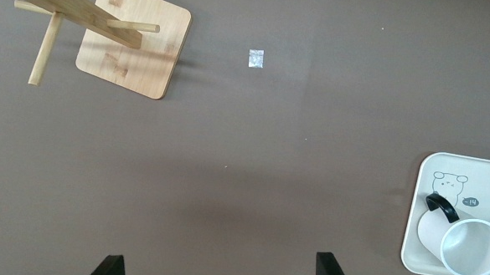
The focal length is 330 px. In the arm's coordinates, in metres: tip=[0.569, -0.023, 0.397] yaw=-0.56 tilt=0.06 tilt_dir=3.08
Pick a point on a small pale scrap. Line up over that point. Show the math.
Small pale scrap: pixel (255, 55)
Spot straight below the gripper: (248, 148)
Offset right in the picture ≈ 0.016 m
Offset up in the picture ≈ 0.157 m
Picture right, in the arm's axes = (cos(yaw), sin(yaw)) = (cos(-0.56), sin(-0.56)) = (0.847, -0.531)
Picture up, in the arm's axes = (-sin(yaw), cos(yaw)) = (0.531, 0.847)
Move = offset right × picture right + offset up × picture up = 0.016 × (0.847, -0.531) + 0.157 × (0.531, 0.847) = (0.097, 0.124) m
New position = tip + move = (0.569, -0.023) + (0.097, 0.124) = (0.666, 0.101) m
Length of the move = √(0.097² + 0.124²) = 0.157 m
Lined up to begin with (within 0.02 m)? 0.157 ≥ 0.02, so no
